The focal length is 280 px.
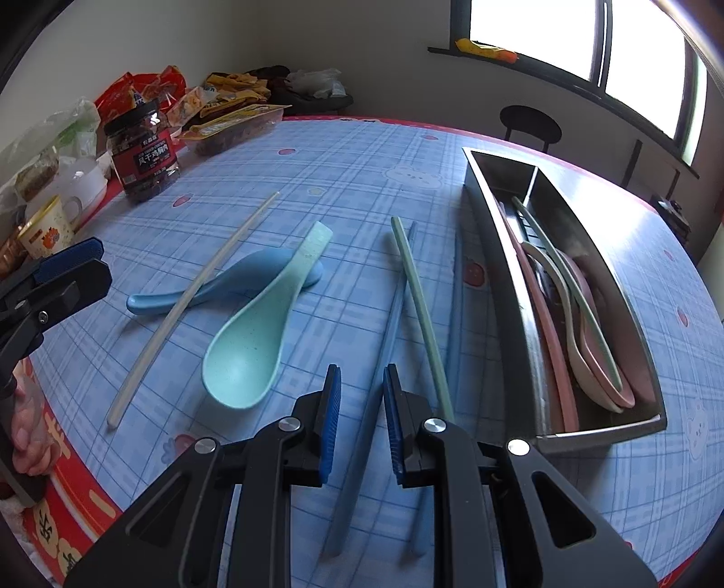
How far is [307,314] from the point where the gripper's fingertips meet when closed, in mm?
55

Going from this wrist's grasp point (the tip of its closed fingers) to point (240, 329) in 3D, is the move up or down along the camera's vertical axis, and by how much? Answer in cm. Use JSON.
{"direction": "up", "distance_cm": 2.2}

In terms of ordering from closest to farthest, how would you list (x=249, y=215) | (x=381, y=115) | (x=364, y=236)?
(x=364, y=236) < (x=249, y=215) < (x=381, y=115)

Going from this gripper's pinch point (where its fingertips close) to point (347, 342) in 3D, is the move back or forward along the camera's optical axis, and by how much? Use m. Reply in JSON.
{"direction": "forward", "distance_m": 0.022}

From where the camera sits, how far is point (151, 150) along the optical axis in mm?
253

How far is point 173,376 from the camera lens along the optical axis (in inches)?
5.27

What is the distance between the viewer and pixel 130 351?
14.3cm

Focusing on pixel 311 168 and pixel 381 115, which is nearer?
pixel 311 168

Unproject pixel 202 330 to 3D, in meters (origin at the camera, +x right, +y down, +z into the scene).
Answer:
(-0.099, 0.019, 0.155)

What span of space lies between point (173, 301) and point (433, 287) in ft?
0.585

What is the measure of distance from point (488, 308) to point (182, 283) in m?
0.220

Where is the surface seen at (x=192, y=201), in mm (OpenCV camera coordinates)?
(-196, -117, 269)

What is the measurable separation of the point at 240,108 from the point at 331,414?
912mm

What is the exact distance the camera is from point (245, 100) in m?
0.645

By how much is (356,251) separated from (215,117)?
2.613ft

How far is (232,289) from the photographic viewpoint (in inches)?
6.51

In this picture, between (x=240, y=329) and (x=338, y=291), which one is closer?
(x=240, y=329)

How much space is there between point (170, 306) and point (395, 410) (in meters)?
0.164

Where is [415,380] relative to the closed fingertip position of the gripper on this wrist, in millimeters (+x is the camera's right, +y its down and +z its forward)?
(27, 4, 7)

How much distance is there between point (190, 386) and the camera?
131 mm

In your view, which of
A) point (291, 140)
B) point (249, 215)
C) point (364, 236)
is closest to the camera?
point (364, 236)

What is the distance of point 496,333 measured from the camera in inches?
5.99

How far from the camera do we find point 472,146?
14.48 inches

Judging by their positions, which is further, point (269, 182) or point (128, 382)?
point (269, 182)

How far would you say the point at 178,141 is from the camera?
1.518 feet

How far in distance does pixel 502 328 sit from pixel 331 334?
0.098 meters

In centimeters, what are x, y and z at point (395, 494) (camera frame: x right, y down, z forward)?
(1.5, 8.4, 9.9)
